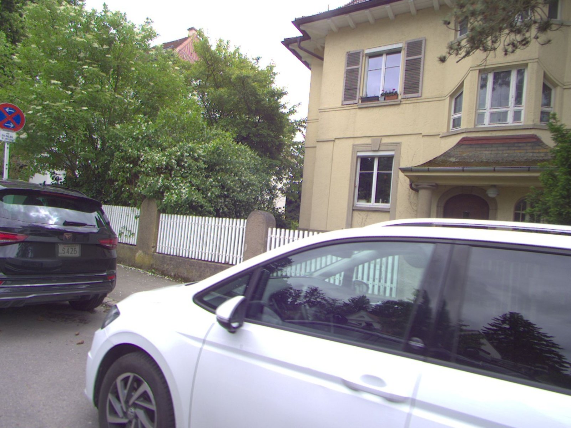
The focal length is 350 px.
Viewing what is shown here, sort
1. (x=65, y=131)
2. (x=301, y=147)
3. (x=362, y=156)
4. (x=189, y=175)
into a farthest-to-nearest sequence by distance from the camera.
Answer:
(x=301, y=147)
(x=362, y=156)
(x=65, y=131)
(x=189, y=175)

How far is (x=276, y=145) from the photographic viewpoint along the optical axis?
1457 cm

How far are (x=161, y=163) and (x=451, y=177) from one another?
7051 millimetres

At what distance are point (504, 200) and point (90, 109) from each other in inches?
410

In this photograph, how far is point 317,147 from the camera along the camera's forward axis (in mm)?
12491

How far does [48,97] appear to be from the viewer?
25.2 ft

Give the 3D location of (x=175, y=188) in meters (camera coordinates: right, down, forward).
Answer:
(-2.36, -0.54, 7.60)

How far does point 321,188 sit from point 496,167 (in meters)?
5.57

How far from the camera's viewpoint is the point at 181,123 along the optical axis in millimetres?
8321

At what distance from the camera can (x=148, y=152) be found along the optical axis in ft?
25.7

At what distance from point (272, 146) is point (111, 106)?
665 centimetres

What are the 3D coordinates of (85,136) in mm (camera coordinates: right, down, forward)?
(-5290, -1964, 9398)

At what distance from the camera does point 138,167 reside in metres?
7.90

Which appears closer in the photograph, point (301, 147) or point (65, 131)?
point (65, 131)

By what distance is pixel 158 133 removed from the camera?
814 centimetres

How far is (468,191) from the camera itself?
952 centimetres

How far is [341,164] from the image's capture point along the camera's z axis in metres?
12.0

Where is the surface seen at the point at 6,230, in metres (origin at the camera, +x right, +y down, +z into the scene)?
(-2.82, 0.16, 3.56)

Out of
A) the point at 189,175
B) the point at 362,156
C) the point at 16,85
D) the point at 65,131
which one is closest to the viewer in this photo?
the point at 189,175

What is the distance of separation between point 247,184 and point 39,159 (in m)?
5.46

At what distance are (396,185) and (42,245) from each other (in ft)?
31.2

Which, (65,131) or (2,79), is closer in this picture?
(2,79)

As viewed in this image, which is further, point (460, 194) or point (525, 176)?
point (460, 194)
